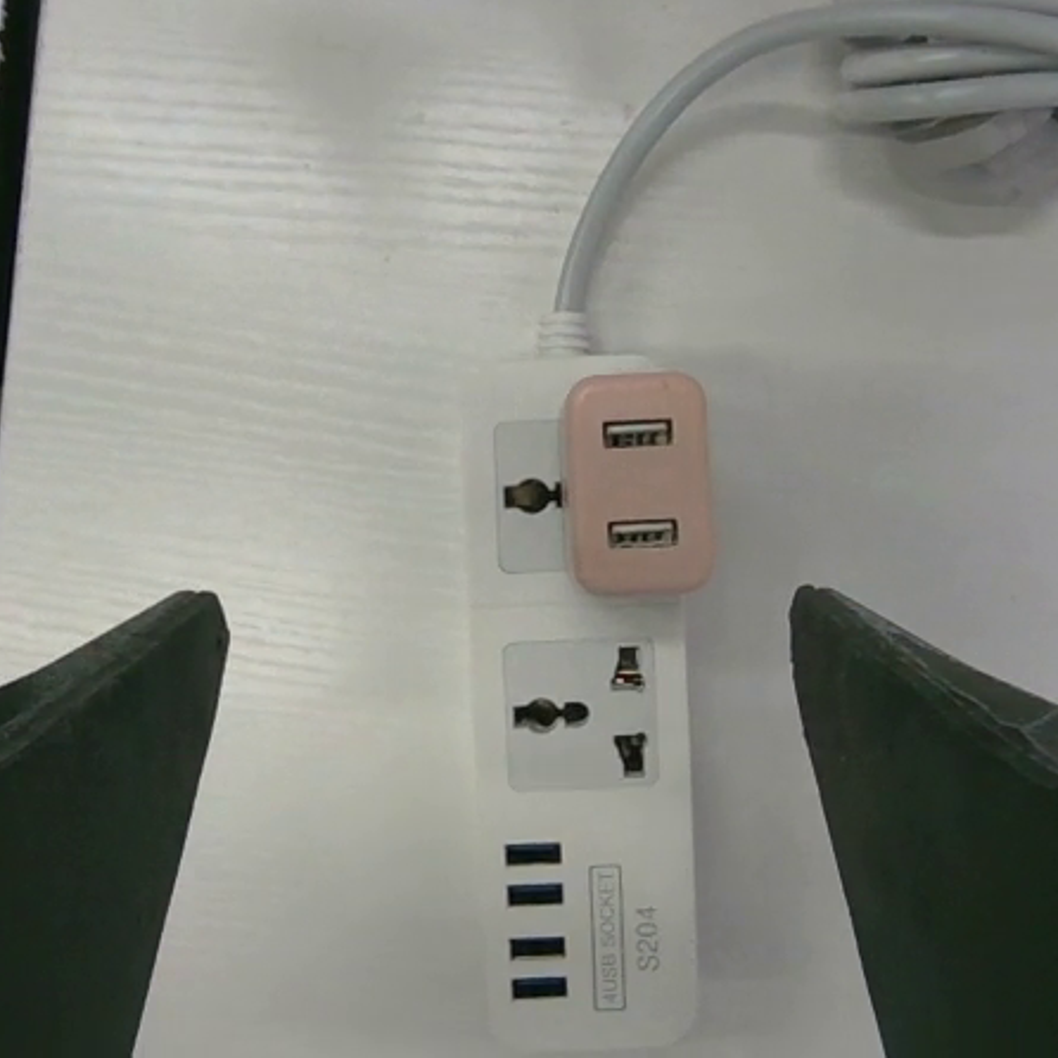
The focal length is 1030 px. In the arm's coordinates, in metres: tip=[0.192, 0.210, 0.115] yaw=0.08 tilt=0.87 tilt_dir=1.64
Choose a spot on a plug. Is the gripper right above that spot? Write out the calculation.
Plug: pixel (632, 423)
Going straight down, the gripper lands at: (500, 562)
Offset right in the image ~ 0.023 m
Offset up in the image ~ 0.029 m
Image right, in the arm's axes = (cos(yaw), sin(yaw)) = (cos(0.08), sin(0.08)) = (0.997, 0.080)
Image up, in the arm's axes = (-sin(yaw), cos(yaw)) = (-0.080, 0.997)
Move = offset right * image right + offset up * image up = 0.023 * (0.997, 0.080) + 0.029 * (-0.080, 0.997) = (0.021, 0.031) m
Goal = tip + move = (0.192, 0.210) + (0.021, 0.031) = (0.213, 0.241) m
Length of the move = sqrt(0.021**2 + 0.031**2) = 0.037 m
Lined up (within 0.02 m)? 0.037 >= 0.02, so no
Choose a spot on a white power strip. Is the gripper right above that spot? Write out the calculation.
White power strip: pixel (577, 655)
Going straight down, the gripper lands at: (500, 562)
Offset right in the image ~ 0.017 m
Offset up in the image ~ -0.020 m
Image right, in the arm's axes = (cos(yaw), sin(yaw)) = (cos(0.08), sin(0.08)) = (0.997, 0.080)
Image up, in the arm's axes = (-sin(yaw), cos(yaw)) = (-0.080, 0.997)
Move = offset right * image right + offset up * image up = 0.017 * (0.997, 0.080) + (-0.020) * (-0.080, 0.997) = (0.019, -0.019) m
Goal = tip + move = (0.192, 0.210) + (0.019, -0.019) = (0.211, 0.191) m
Length of the move = sqrt(0.019**2 + (-0.019)**2) = 0.027 m
Lined up (within 0.02 m)? 0.027 >= 0.02, so no
